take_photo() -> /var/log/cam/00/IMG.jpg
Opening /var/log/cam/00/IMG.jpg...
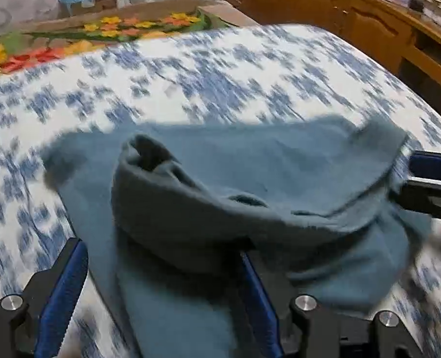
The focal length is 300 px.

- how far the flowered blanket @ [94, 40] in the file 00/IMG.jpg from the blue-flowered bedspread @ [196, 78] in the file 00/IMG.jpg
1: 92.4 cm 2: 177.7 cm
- 1: 92.4 cm
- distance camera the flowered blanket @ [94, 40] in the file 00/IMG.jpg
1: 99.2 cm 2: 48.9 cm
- 1: 99.2 cm
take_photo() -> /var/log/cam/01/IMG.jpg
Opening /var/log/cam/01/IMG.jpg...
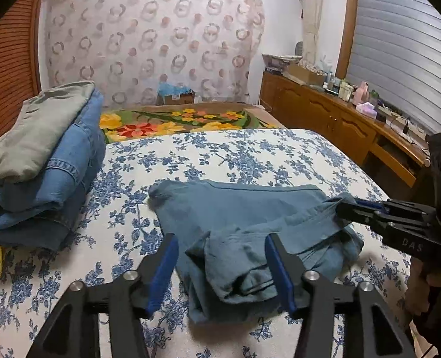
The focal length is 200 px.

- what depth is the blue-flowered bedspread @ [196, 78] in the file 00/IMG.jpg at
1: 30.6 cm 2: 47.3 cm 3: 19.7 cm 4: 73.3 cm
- 1: 30.6 cm
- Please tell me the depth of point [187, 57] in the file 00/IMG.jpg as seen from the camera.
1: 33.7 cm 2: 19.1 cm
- 1: 33.7 cm
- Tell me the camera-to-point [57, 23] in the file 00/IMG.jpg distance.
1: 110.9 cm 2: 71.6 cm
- 1: 110.9 cm
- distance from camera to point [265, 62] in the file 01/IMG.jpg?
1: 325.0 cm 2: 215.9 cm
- 2: 215.9 cm
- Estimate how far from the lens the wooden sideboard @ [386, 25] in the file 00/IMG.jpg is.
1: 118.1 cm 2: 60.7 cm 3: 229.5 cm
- 1: 118.1 cm
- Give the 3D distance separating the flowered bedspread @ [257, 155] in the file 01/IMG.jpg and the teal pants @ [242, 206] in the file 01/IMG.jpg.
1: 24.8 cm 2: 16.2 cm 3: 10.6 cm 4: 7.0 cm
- 2: 16.2 cm
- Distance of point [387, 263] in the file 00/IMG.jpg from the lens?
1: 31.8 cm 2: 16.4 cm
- 2: 16.4 cm
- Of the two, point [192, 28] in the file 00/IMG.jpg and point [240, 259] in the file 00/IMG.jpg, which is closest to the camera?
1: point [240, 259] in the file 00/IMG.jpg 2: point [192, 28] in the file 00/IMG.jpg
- 1: point [240, 259] in the file 00/IMG.jpg
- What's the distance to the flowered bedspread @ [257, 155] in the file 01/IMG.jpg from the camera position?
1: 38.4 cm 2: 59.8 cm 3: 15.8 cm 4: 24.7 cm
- 1: 38.4 cm
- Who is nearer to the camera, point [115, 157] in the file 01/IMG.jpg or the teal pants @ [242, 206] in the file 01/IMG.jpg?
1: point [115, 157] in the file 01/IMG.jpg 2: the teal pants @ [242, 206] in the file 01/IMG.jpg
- 2: the teal pants @ [242, 206] in the file 01/IMG.jpg
